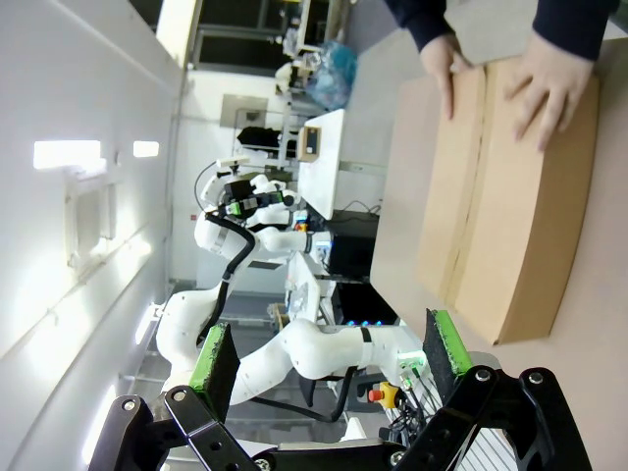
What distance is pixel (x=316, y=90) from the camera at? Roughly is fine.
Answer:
~413 centimeters.
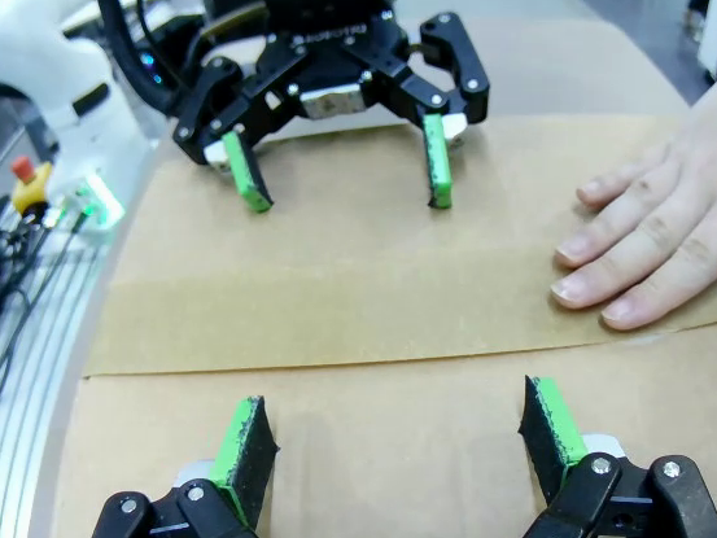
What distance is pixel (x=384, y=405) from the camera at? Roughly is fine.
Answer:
~16 centimeters.
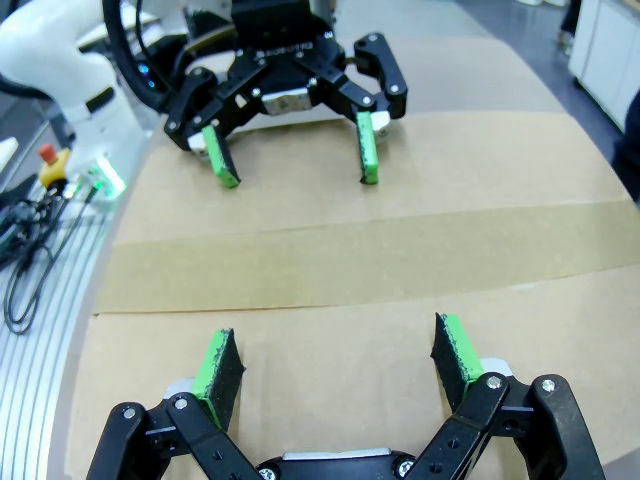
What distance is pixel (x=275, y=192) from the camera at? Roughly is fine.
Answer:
~22 centimeters.
